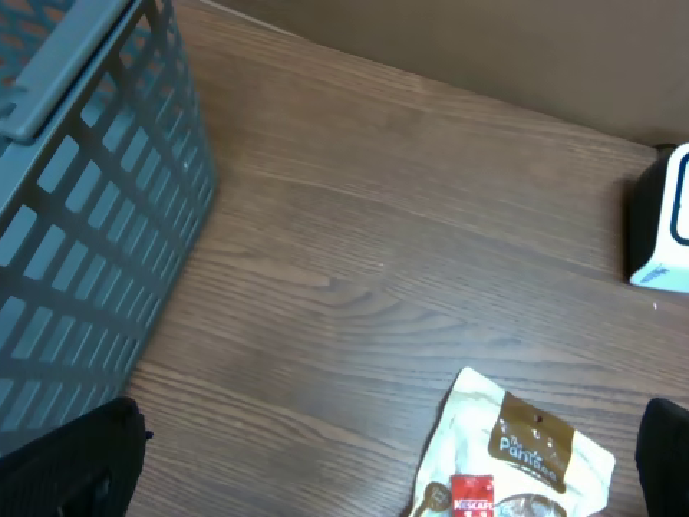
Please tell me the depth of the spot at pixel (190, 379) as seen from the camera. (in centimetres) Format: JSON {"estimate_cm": 41.5}
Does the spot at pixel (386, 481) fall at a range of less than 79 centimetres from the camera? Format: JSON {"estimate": true}
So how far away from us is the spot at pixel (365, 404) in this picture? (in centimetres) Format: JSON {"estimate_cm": 40.8}
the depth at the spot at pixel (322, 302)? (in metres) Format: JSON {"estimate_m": 0.436}
